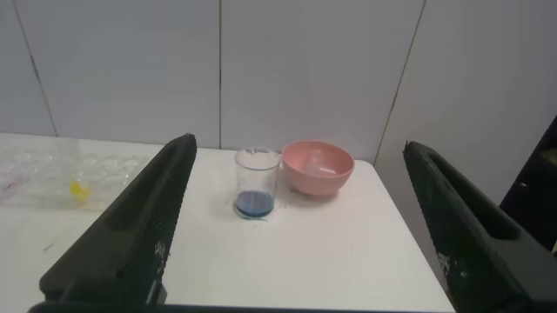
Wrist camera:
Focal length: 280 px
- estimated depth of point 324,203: 56.6 centimeters
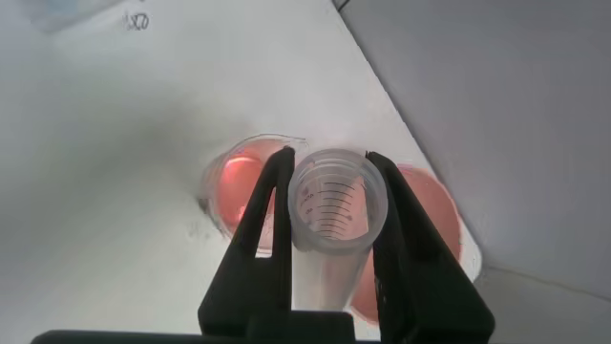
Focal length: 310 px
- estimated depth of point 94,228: 25.6 centimeters
